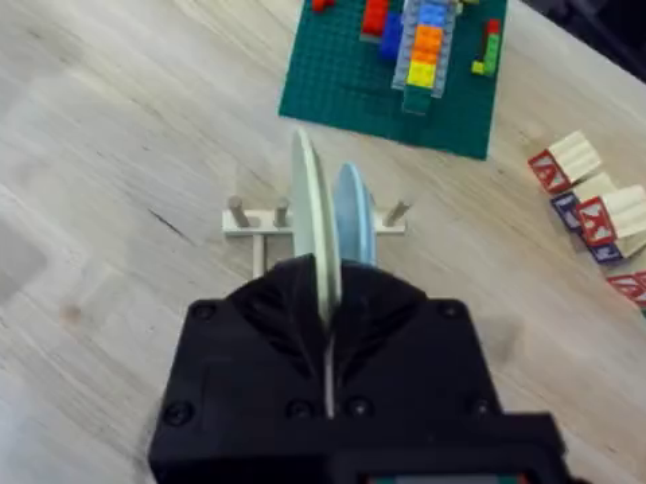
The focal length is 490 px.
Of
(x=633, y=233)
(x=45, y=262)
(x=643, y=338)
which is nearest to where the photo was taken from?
(x=633, y=233)

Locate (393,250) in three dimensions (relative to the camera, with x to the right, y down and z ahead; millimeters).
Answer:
(51, 6, 355)

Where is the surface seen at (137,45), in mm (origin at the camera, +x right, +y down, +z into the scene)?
(-139, -148, 367)

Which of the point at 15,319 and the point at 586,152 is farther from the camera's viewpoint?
the point at 586,152

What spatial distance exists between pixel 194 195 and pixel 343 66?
0.150m

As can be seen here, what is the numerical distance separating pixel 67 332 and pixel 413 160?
0.269 metres

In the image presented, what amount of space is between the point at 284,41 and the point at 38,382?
29.7 cm

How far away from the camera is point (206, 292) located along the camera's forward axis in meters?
0.338

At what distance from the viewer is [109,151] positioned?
350 millimetres

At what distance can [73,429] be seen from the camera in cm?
31.5

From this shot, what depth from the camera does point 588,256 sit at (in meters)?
0.367

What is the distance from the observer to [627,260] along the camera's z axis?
0.348 metres

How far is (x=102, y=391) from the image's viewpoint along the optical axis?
1.053ft

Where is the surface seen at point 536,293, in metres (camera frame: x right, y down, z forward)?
(0.155, 0.038, 0.358)

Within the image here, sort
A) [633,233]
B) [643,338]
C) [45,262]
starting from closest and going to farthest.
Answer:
1. [633,233]
2. [45,262]
3. [643,338]

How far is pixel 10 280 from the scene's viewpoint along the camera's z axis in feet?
1.077

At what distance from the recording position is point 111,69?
362 millimetres

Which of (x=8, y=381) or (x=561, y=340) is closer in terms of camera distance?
(x=8, y=381)

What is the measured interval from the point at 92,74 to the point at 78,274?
0.148m

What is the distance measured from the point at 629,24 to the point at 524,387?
1.290 metres

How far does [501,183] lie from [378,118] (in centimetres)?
10.5

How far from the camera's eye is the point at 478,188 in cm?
37.0

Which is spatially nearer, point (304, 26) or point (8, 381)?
point (8, 381)
